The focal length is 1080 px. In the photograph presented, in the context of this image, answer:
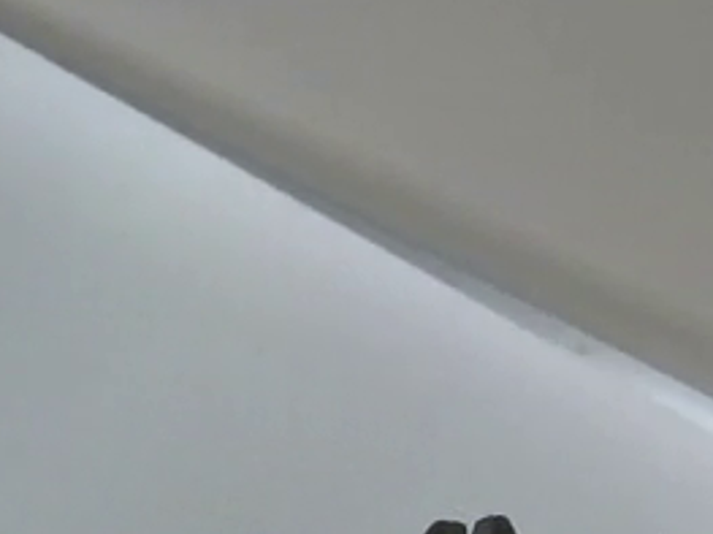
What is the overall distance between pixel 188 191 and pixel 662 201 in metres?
0.249

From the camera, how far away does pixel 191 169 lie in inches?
23.05

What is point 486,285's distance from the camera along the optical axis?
556 millimetres

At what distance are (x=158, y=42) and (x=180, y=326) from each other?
153 mm

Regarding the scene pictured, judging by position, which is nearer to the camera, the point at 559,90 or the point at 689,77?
the point at 689,77

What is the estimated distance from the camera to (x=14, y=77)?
61.6cm

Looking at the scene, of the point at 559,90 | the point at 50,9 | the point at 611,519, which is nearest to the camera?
the point at 559,90

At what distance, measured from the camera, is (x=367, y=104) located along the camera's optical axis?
0.525 meters

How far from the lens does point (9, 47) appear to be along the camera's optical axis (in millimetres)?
628

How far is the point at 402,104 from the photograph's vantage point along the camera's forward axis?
0.509 m

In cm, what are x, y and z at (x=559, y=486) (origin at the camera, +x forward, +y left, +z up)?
(48.8, -9.5, -10.2)

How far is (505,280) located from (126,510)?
218mm

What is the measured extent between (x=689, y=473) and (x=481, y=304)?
0.135m

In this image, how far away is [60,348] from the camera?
525 millimetres

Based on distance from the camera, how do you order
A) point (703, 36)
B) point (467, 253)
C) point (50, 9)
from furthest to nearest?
1. point (50, 9)
2. point (467, 253)
3. point (703, 36)

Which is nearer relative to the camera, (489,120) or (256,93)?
(489,120)

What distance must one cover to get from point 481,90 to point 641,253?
4.10 inches

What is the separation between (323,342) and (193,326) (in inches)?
2.46

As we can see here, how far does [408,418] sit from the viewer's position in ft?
1.665

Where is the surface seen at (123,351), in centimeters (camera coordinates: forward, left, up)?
(52.5, 10.9, -4.1)

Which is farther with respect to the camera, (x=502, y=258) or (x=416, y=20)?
(x=502, y=258)

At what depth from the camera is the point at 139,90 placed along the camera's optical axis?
0.617 meters

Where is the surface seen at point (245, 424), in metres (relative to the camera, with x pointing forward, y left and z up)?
(0.505, 0.051, -0.073)
